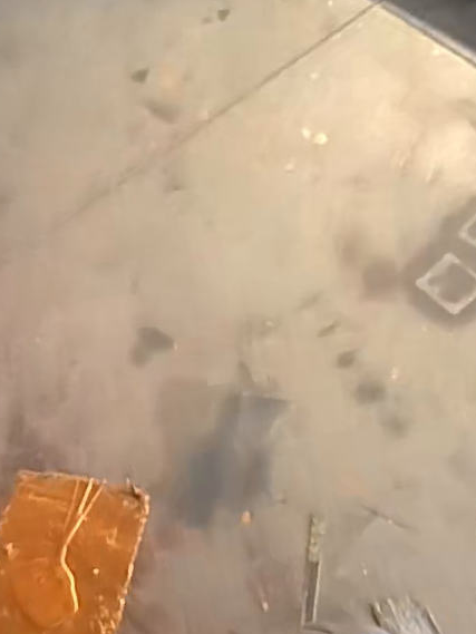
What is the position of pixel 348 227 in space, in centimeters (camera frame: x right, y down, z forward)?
(34.6, -27.0, 202.2)

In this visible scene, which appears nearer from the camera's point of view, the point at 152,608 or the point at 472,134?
the point at 152,608

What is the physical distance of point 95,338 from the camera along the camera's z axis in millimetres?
1865

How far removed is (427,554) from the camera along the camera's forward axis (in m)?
1.47

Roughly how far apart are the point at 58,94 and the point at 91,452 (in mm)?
1456

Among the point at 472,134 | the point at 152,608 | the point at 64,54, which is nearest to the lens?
the point at 152,608

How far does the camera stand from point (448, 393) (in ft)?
5.80

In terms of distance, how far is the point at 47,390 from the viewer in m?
1.78

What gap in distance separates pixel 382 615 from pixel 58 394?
1.05m

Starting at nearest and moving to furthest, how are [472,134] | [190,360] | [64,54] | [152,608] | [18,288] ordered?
[152,608] → [190,360] → [18,288] → [472,134] → [64,54]

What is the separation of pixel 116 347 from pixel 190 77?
47.02 inches

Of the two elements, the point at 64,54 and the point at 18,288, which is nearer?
the point at 18,288

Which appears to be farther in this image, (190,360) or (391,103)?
(391,103)

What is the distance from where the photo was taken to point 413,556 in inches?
57.65

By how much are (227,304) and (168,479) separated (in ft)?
1.93

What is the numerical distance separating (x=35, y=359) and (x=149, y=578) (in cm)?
73.8

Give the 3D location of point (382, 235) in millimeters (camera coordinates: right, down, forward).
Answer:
(443, -241, 1967)

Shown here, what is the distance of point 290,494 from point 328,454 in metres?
0.16

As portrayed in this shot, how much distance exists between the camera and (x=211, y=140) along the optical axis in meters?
2.35

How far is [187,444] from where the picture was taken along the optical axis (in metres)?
1.64

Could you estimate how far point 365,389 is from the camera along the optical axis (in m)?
1.77

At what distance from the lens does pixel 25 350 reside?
1.86 meters

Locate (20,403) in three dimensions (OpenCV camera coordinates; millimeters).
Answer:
(-608, 247, 1761)
